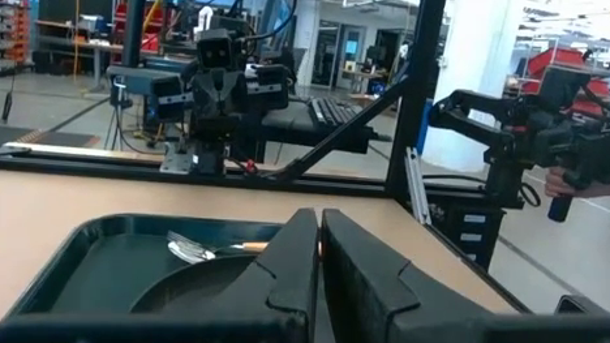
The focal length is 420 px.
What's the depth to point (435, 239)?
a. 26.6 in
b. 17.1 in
a
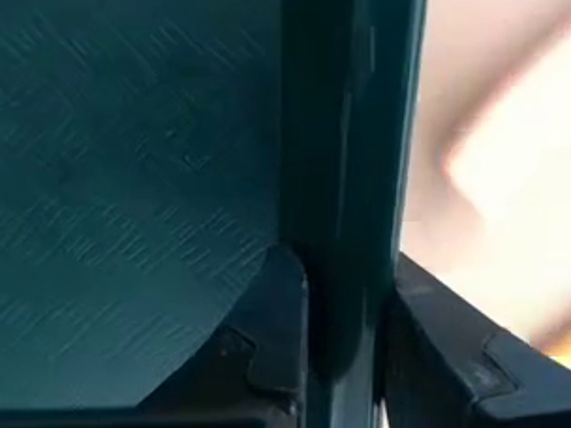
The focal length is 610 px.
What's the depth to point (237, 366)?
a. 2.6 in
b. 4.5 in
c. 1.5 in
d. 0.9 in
a
